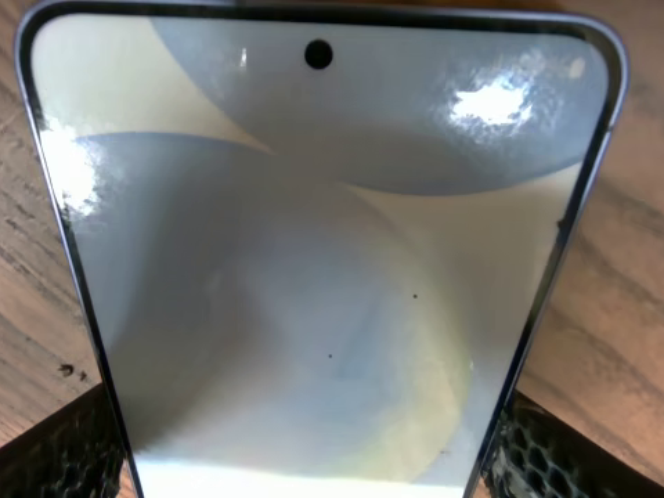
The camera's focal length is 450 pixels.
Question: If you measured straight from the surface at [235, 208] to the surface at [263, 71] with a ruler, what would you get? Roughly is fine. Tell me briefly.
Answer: Roughly 2 centimeters.

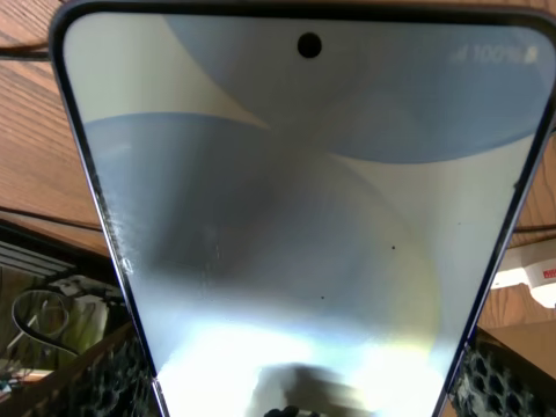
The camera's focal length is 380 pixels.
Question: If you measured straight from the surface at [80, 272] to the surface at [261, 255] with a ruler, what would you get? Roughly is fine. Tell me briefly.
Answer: Roughly 37 centimeters.

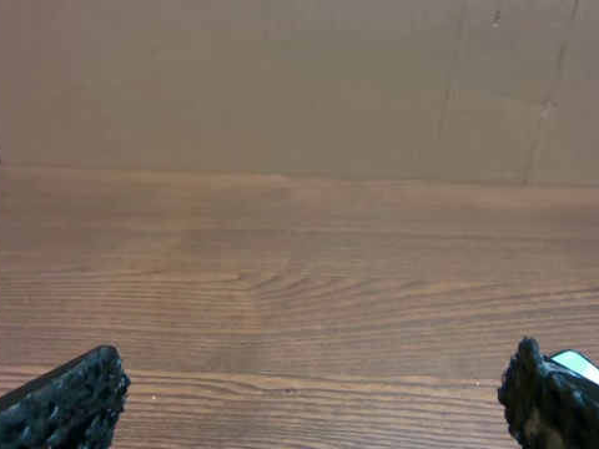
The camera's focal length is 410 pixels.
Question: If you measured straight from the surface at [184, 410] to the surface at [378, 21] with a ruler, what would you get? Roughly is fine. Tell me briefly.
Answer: Roughly 50 centimeters.

